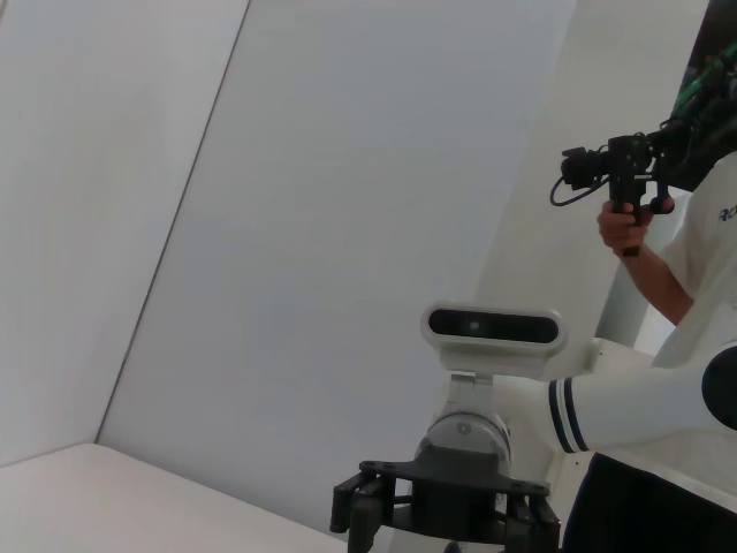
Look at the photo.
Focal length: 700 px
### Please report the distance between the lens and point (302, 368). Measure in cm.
About 86.6 centimetres

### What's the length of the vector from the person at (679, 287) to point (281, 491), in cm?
About 68.5 centimetres

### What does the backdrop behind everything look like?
Plain pale grey-white panels

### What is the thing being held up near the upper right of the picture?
It is a black handheld device with a grip and a looping cable.

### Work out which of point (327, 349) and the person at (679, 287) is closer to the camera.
Point (327, 349)

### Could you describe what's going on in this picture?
A white robot arm with a black gripper and a camera-like sensor reaches in from the right, in front of plain pale panels. Behind it, a person in a white top holds up a black handheld device with a cable. The pale surface at the lower left is empty.

